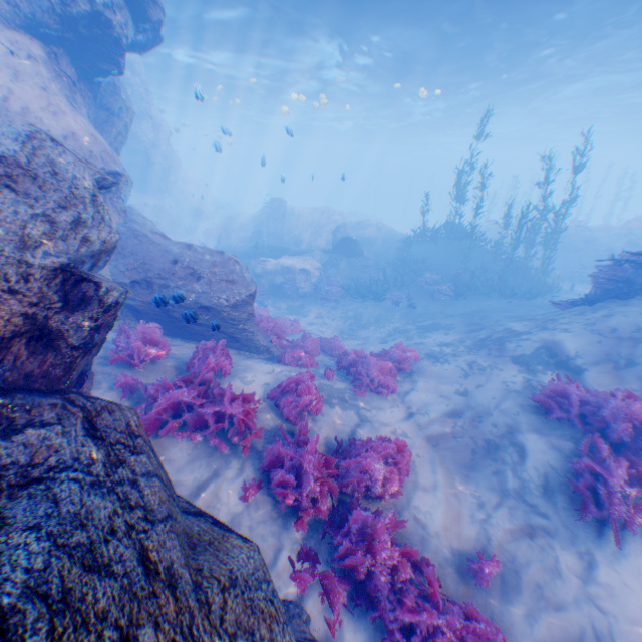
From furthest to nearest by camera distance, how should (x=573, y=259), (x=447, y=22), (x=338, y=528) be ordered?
(x=573, y=259), (x=447, y=22), (x=338, y=528)

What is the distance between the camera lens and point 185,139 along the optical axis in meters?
57.6

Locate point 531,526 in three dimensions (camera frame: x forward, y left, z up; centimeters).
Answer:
(525, -344, -336)

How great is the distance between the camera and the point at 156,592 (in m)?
2.01

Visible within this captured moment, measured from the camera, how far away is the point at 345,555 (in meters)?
4.52

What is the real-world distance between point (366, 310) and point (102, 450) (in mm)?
14898

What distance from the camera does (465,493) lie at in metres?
5.82

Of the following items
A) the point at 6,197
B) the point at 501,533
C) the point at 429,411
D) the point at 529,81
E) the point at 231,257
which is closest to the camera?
the point at 6,197

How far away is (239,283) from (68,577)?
8.22 m

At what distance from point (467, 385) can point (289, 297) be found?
12470mm

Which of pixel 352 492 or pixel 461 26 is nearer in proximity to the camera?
pixel 352 492

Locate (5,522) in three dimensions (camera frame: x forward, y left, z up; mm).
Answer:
(1799, 1768, -1127)

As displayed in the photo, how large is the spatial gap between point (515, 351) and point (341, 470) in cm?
649

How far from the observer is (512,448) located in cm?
634

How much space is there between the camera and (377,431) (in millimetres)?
7074

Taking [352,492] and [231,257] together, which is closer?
[352,492]

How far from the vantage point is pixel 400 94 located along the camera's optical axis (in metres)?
28.7

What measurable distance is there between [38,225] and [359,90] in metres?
31.6

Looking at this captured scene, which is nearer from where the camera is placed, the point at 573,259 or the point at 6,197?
the point at 6,197

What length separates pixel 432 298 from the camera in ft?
55.2

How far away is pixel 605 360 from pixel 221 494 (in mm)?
8962

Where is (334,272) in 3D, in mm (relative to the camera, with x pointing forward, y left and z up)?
(19875, -838, 3012)

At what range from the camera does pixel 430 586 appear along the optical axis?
14.1 ft
